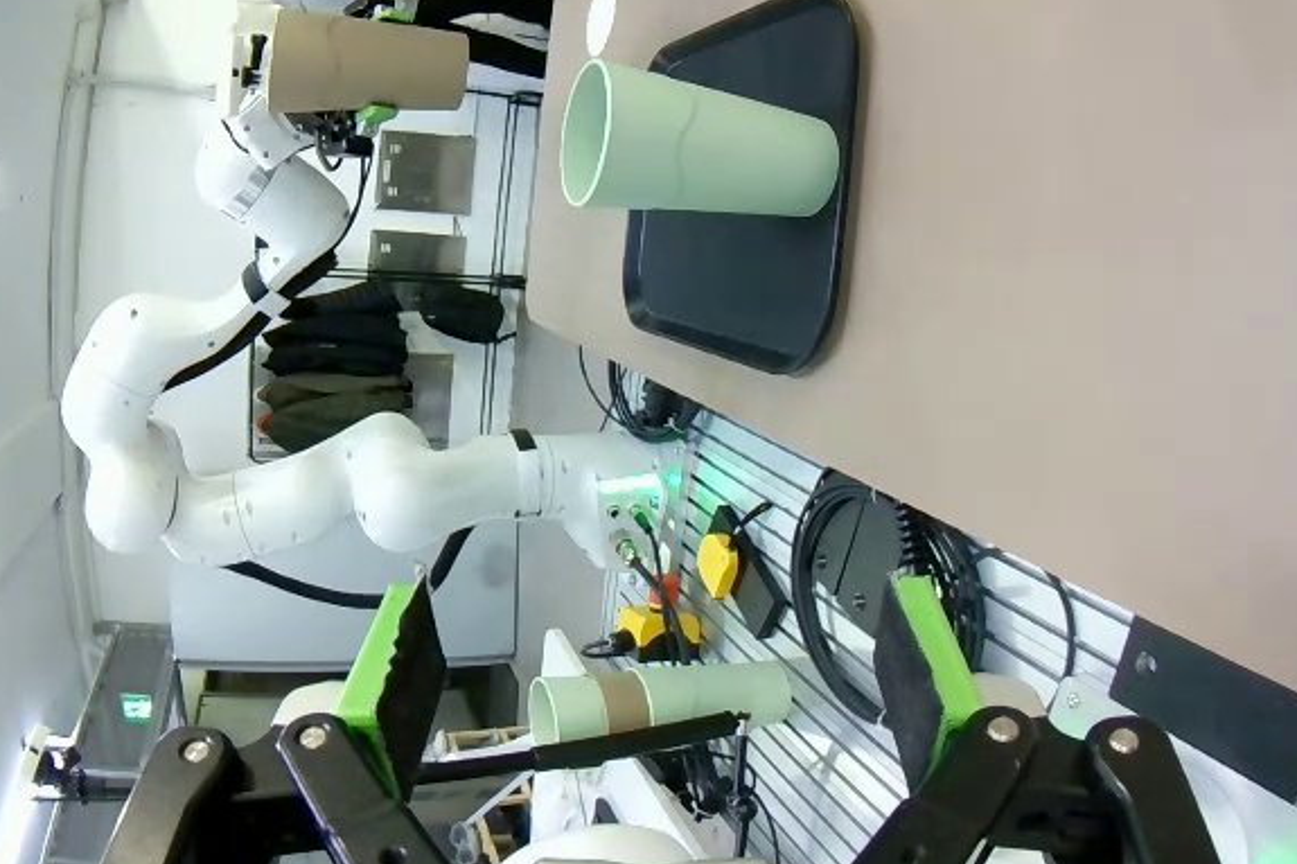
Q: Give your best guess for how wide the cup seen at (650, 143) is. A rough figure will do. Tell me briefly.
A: The cup seen at (650, 143): about 73mm.
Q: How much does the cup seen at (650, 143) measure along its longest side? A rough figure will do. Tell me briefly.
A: Probably 173mm.
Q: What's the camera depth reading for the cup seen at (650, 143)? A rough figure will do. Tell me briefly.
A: 434mm, roughly.
